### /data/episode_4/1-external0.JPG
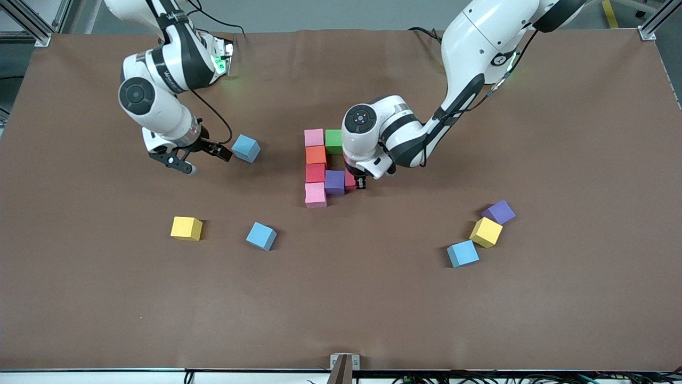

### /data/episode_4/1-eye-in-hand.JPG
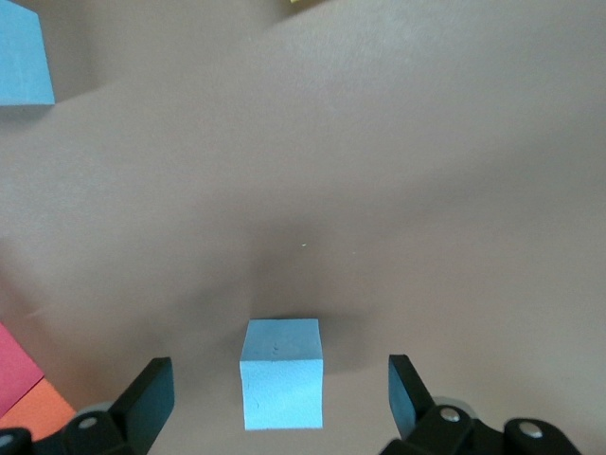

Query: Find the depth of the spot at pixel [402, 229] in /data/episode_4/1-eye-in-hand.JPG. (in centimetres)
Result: 29.9 centimetres
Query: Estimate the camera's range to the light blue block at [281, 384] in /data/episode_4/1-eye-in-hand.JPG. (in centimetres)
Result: 26.5 centimetres
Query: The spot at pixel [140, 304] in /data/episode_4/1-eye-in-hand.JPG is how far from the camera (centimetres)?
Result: 31.0 centimetres
